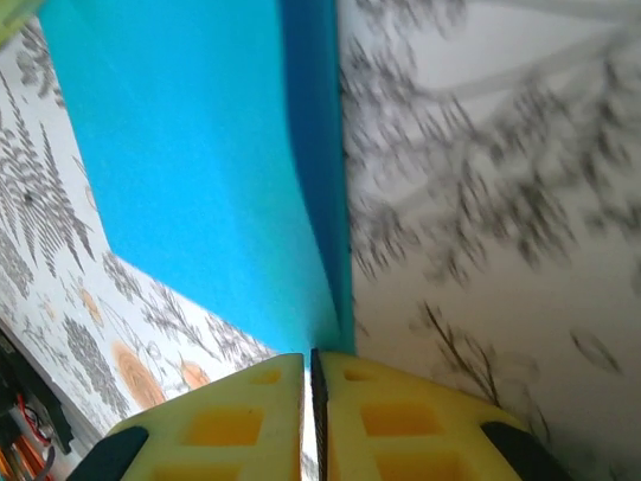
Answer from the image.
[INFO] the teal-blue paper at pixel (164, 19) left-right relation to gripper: left
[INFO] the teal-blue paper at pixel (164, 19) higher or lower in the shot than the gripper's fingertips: higher
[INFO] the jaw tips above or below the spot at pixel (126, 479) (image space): above
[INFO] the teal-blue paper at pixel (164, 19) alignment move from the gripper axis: left 27 mm; up 66 mm
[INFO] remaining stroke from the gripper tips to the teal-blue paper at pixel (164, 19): 19 mm
